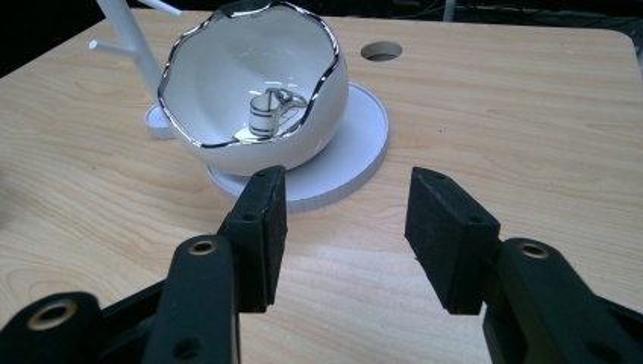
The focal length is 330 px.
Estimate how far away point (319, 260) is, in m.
0.225
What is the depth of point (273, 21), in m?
0.253
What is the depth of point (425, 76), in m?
0.350
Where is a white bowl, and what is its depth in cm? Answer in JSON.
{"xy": [261, 55], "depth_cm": 28.3}
